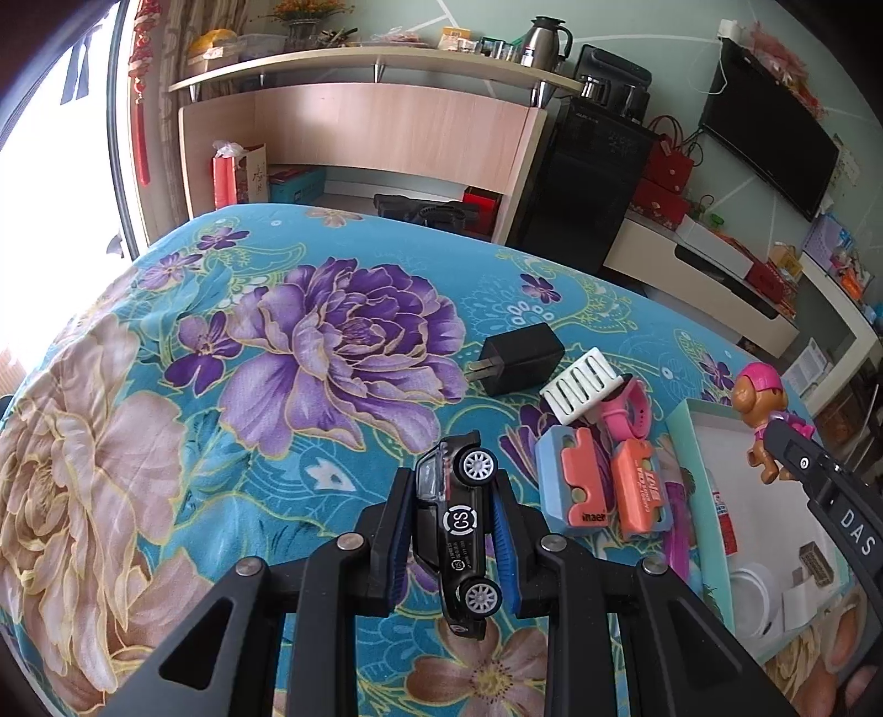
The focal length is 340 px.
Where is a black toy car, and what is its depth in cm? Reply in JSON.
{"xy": [455, 476], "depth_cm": 10.3}
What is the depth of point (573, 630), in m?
0.047
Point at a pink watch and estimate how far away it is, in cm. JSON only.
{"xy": [627, 414], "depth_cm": 20.7}
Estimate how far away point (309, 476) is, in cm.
16.9
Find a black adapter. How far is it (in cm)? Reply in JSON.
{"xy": [519, 359], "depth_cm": 21.2}
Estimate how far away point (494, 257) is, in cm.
34.8
